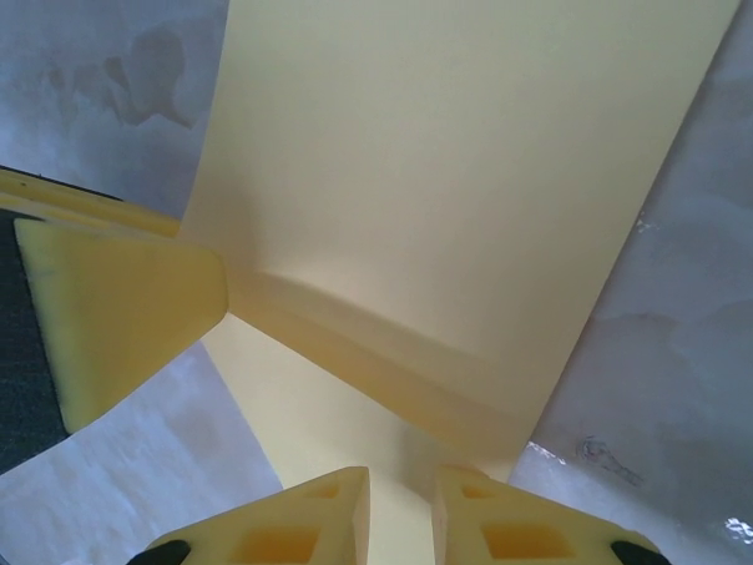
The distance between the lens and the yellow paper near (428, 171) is 4.1 in.
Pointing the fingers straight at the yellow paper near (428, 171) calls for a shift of 0.2 in right and 2.1 in up.
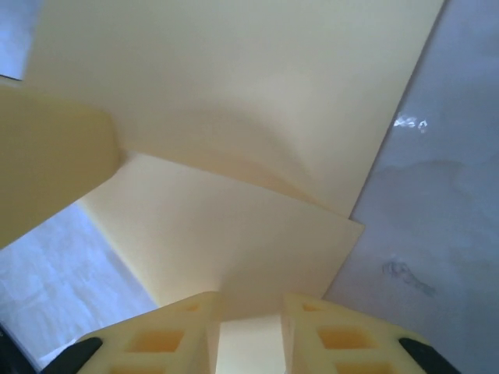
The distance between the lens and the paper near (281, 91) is 3.3 in.
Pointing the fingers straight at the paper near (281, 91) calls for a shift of 0.3 in right and 2.4 in up.
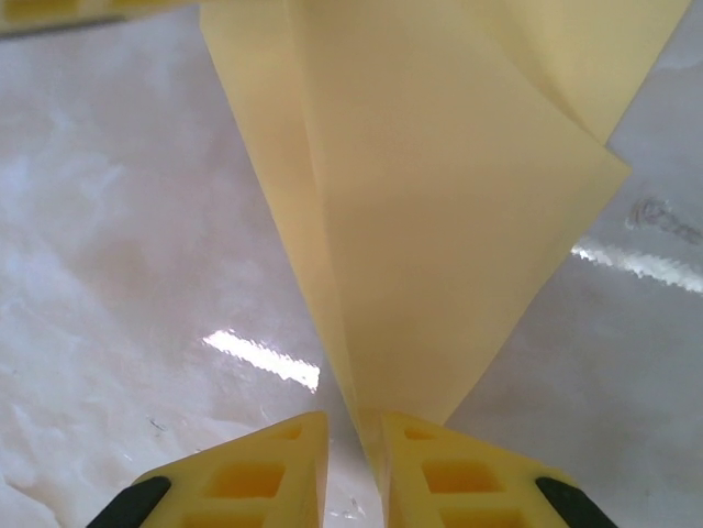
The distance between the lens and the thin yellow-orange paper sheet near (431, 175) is 3.7 in.
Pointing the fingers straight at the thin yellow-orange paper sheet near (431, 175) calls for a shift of 0.7 in right and 2.0 in up.
